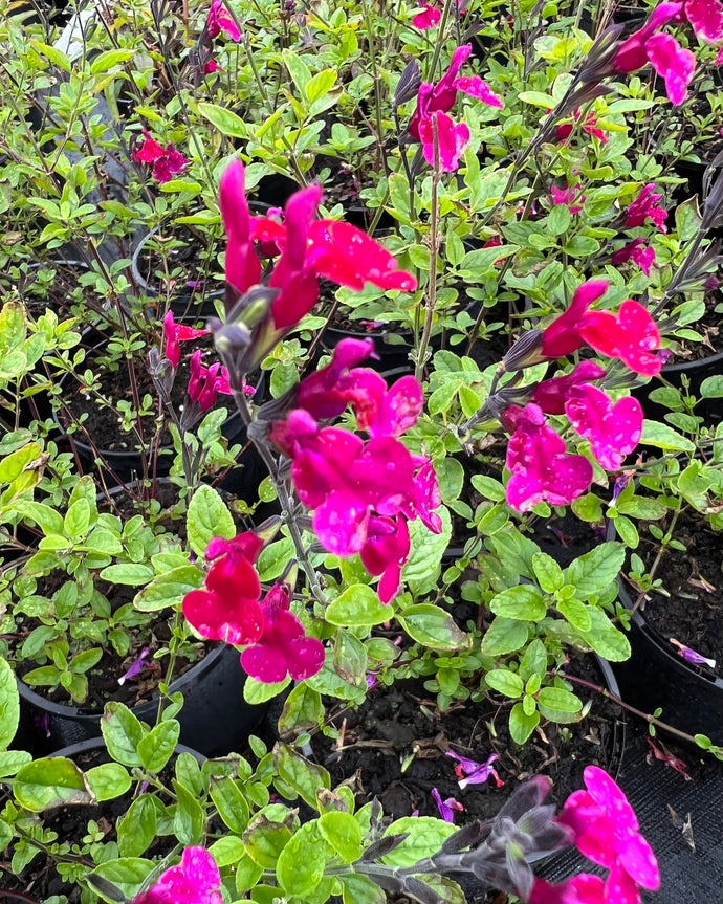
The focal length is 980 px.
The green leaf seen at (50, 785) measures 1.4 centimeters across.
The breadth of the magenta salvia flower seen at (541, 462) is about 2.0 centimeters.
The real-world width of the pink flower seen at (228, 593) is close to 2.0 centimeters.
Looking at the magenta salvia flower seen at (541, 462) and the flower cluster seen at (356, 465), the one further back is the magenta salvia flower.
